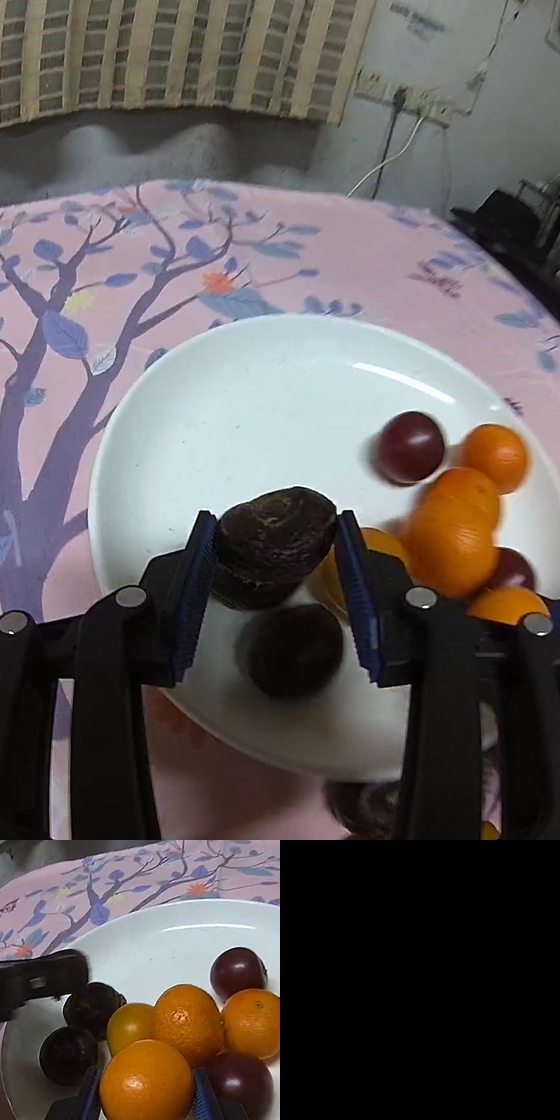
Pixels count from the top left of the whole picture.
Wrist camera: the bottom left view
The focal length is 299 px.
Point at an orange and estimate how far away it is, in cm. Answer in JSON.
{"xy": [145, 1087], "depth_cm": 10.1}
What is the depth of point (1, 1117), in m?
0.18
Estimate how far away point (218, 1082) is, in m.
0.12
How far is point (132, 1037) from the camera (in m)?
0.17
